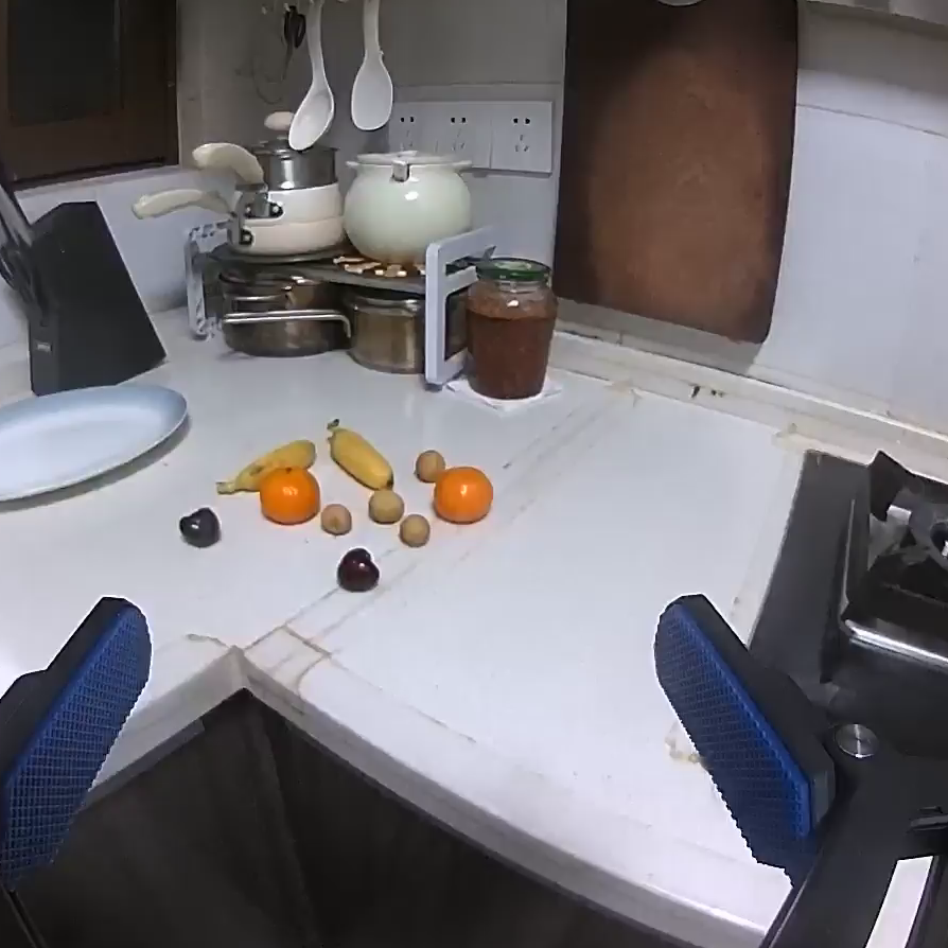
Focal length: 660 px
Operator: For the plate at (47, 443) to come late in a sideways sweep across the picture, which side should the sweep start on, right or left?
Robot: right
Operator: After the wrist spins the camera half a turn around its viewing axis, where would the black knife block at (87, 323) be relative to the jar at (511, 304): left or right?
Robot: right
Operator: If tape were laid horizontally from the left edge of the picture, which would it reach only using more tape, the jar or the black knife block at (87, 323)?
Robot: the jar
